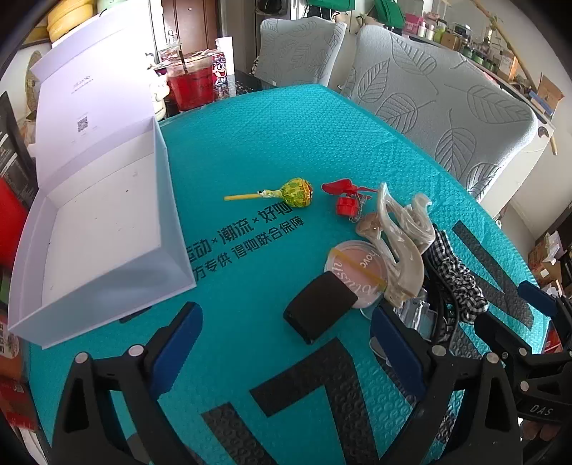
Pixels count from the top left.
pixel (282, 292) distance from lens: 15.7 centimetres
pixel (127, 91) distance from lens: 18.6 centimetres
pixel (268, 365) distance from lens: 12.8 centimetres
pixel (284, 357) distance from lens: 13.2 centimetres
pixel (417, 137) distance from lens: 35.3 centimetres
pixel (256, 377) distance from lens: 12.4 centimetres
